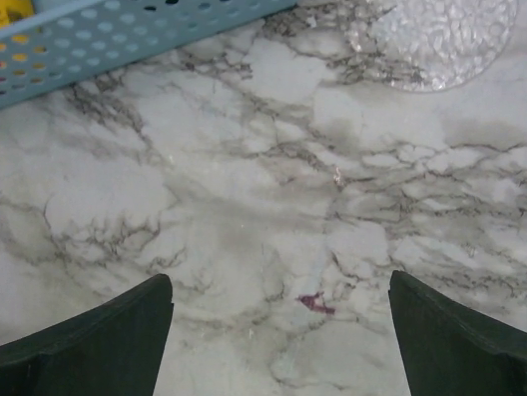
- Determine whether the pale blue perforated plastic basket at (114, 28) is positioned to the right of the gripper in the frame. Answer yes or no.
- no
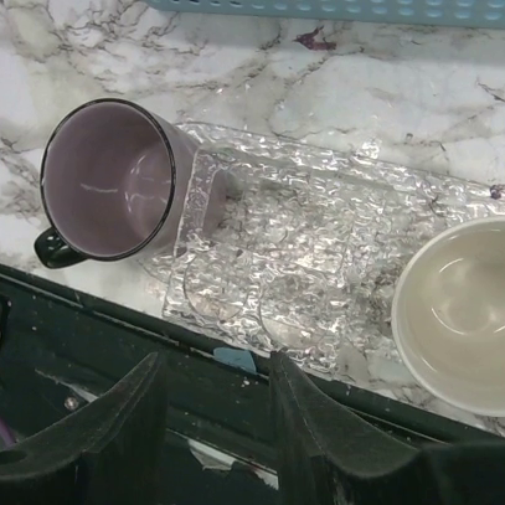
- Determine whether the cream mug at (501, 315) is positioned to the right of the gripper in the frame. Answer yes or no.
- yes
